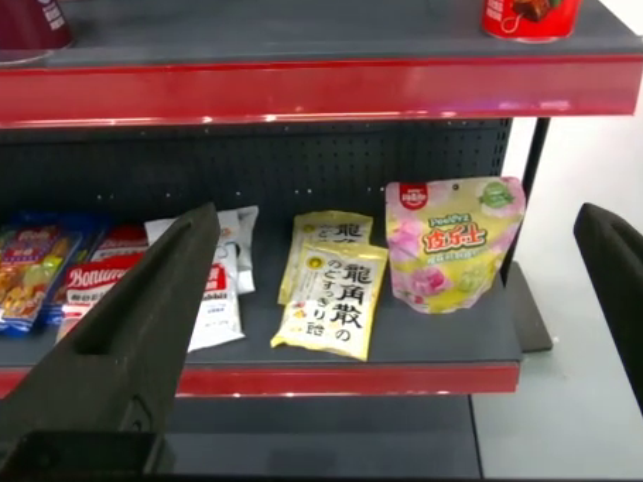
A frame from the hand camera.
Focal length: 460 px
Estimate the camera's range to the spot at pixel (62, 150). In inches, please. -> 30.1 in
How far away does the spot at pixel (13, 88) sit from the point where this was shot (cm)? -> 34.6 cm
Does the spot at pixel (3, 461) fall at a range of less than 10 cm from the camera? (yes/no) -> yes
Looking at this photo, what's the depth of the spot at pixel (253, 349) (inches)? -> 25.2 in
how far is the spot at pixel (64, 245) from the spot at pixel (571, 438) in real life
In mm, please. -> 1097 mm
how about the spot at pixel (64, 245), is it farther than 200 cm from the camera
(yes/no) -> no
